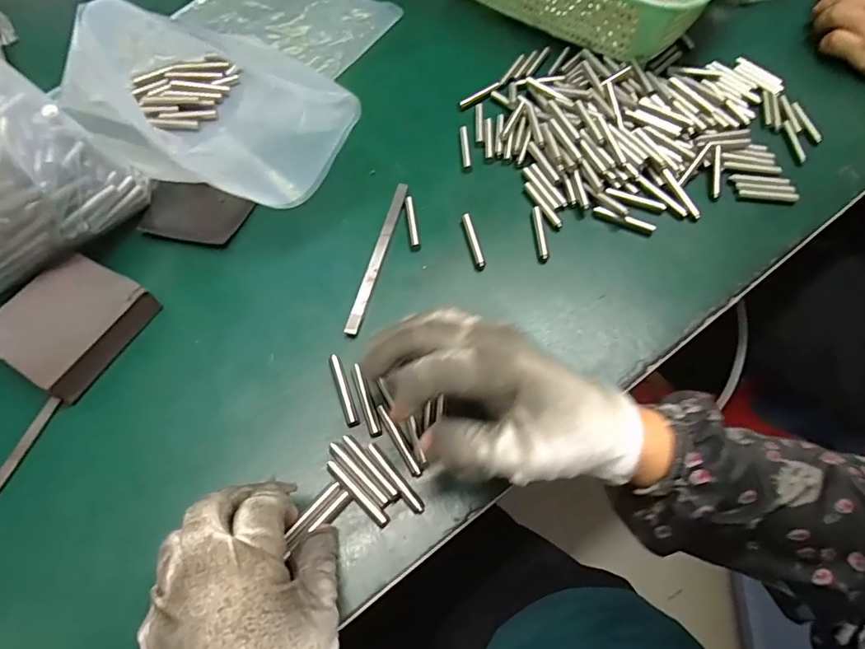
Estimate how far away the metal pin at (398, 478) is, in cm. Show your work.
Opposite edges: (367, 445), (422, 512)
True size ~ 5.1 cm
Size in pixels = sqrt((422 - 367)**2 + (512 - 445)**2) = 87 px
Focal length ~ 490 px
Depth = focal length * true size / size in pixels = 490 * 5.1 / 87 = 28.7 cm
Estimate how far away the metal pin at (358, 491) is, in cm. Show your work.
Opposite edges: (327, 462), (387, 524)
True size ~ 5.0 cm
Size in pixels = sqrt((387 - 327)**2 + (524 - 462)**2) = 86 px
Depth = focal length * true size / size in pixels = 490 * 5.0 / 86 = 28.5 cm
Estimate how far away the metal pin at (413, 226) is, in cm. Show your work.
Opposite edges: (408, 195), (415, 250)
True size ~ 4.4 cm
Size in pixels = sqrt((415 - 408)**2 + (250 - 195)**2) = 55 px
Depth = focal length * true size / size in pixels = 490 * 4.4 / 55 = 39.2 cm
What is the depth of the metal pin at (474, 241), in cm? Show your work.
Opposite edges: (464, 213), (482, 270)
True size ~ 4.6 cm
Size in pixels = sqrt((482 - 464)**2 + (270 - 213)**2) = 60 px
Depth = focal length * true size / size in pixels = 490 * 4.6 / 60 = 37.6 cm
